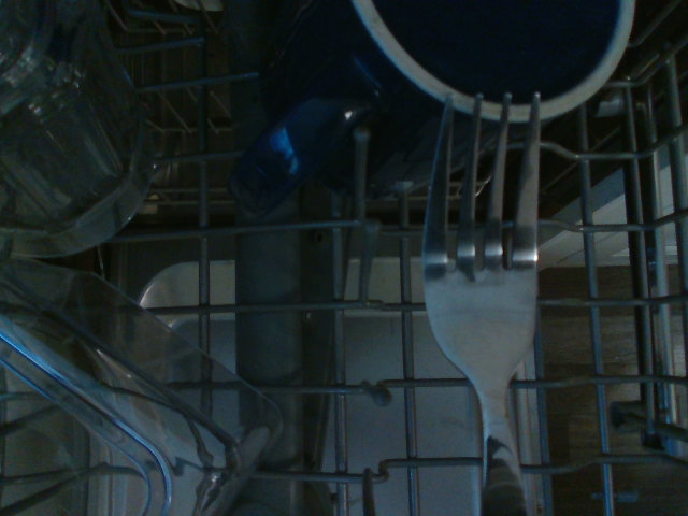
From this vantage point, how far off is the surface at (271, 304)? Around 10.4 inches.
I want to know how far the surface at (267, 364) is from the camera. Around 10.5 inches.
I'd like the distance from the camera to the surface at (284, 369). Around 10.5 inches.
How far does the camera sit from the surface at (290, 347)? Around 10.6 inches.
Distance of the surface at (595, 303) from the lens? Around 11.0 inches.
